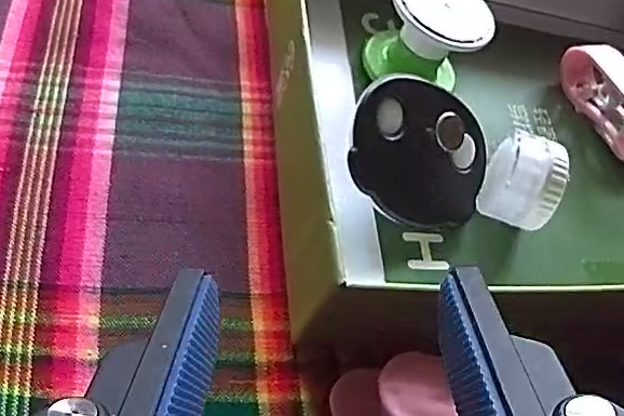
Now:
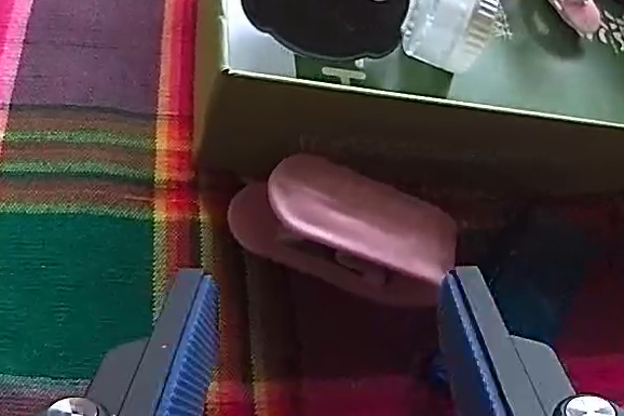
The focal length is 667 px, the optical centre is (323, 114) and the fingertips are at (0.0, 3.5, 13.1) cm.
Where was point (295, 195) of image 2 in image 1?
[403, 393]
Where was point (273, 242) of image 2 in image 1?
out of view
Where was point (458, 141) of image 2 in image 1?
[539, 310]
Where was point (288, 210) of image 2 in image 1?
[401, 408]
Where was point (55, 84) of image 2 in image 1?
[145, 265]
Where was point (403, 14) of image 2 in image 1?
[481, 177]
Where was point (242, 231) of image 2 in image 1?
out of view
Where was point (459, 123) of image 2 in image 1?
[545, 303]
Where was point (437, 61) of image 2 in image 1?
[510, 219]
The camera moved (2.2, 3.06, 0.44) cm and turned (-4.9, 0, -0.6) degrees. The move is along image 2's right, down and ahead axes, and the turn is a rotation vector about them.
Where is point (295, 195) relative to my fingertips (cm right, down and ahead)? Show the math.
Match in image 1: (403, 393)
Lens distortion: too large to triangulate
Estimated depth: about 12.9 cm
Right of the camera = (x - centre x) * depth / focal length = (295 - 323) * 12.9 / 667 = -0.5 cm
Down from the camera = (y - centre y) * depth / focal length = (195 - 114) * 12.9 / 667 = 1.6 cm
From the fingertips = (right, down, depth) - fingertips = (-0.5, 1.6, 12.9) - (0.0, 3.5, 13.1) = (-0.5, -1.9, -0.2) cm
Would the fingertips close on that exact spot? no
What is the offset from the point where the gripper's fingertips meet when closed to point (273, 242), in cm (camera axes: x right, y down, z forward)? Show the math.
Match in image 1: out of view, so can't triangulate
Estimated depth: about 14.0 cm
Right of the camera = (x - centre x) * depth / focal length = (273 - 323) * 14.0 / 667 = -1.0 cm
Down from the camera = (y - centre y) * depth / focal length = (242 - 114) * 14.0 / 667 = 2.7 cm
From the fingertips = (right, down, depth) - fingertips = (-1.0, 2.7, 14.0) - (0.0, 3.5, 13.1) = (-1.0, -0.8, 0.9) cm
Would the fingertips close on that exact spot? maybe
